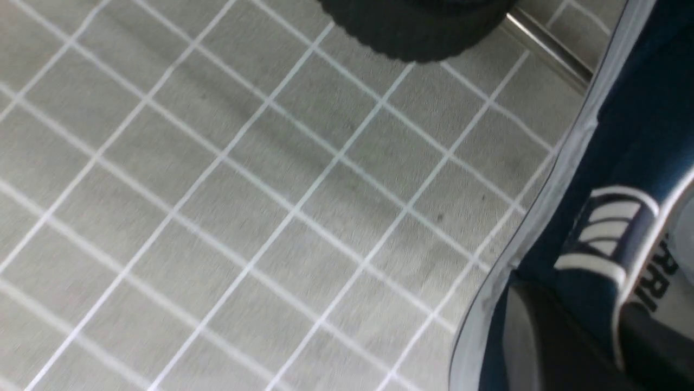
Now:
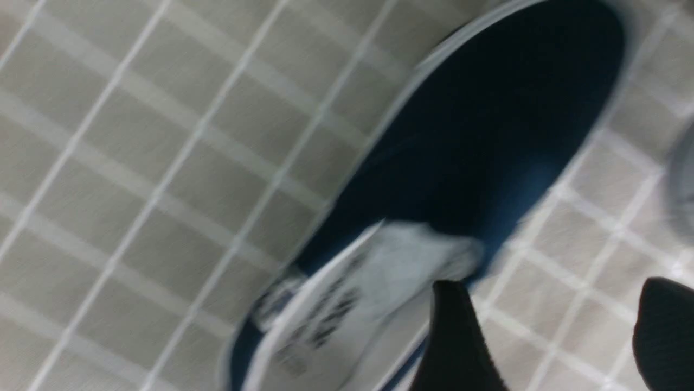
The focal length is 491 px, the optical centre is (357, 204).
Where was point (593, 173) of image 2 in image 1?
hidden
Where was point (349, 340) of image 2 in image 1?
out of view
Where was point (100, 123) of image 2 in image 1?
[62, 213]
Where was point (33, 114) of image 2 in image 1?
out of view
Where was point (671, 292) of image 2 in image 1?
on the gripper
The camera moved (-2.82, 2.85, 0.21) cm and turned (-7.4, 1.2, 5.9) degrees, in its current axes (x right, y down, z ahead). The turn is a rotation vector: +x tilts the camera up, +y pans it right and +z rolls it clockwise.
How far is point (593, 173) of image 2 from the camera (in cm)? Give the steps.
In image 1: hidden, so can't triangulate
Estimated depth ≈ 28.3 cm
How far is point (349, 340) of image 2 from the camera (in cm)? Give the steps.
In image 1: out of view, so can't triangulate
Estimated depth ≈ 26.9 cm
